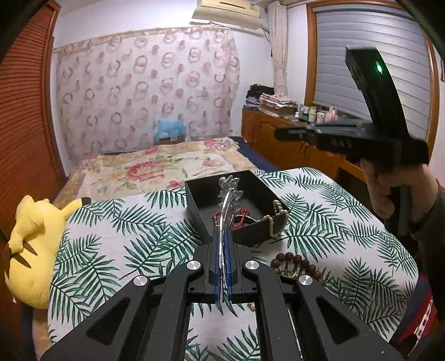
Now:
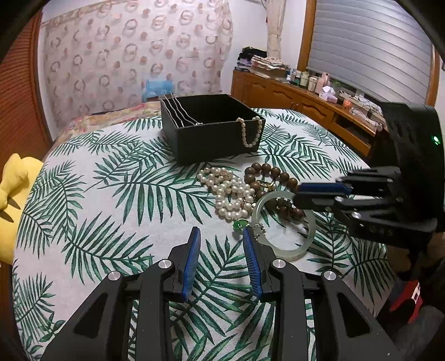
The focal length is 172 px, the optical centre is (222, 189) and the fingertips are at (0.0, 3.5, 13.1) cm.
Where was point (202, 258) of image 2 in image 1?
[238, 343]
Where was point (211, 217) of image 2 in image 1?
[244, 310]
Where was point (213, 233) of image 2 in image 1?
[246, 323]
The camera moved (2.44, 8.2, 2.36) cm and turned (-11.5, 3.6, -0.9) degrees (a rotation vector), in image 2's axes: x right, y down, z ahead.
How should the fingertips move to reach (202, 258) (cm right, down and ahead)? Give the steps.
In image 1: (238, 343)
Lens distortion: too large to triangulate
Estimated depth ≈ 14.0 cm
Right of the camera ≈ -1.7 cm
Down from the camera ≈ 6.1 cm
From the fingertips = (right, down, depth) - fingertips = (-1.7, 6.1, 14.0) - (0.0, 3.5, 13.1) = (-1.7, 2.6, 0.9) cm
Would the fingertips close on that exact spot? no
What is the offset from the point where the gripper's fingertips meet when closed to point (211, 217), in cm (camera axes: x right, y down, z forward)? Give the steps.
In image 1: (244, 310)
Lens distortion: too large to triangulate
Estimated depth ≈ 17.1 cm
Right of the camera = (x - centre x) × depth / focal length = (211 - 222) × 17.1 / 172 = -1.1 cm
Down from the camera = (y - centre y) × depth / focal length = (217 - 189) × 17.1 / 172 = 2.8 cm
From the fingertips = (right, down, depth) - fingertips = (-1.1, 2.8, 17.1) - (0.0, 3.5, 13.1) = (-1.1, -0.7, 4.0) cm
Would the fingertips close on that exact spot? no
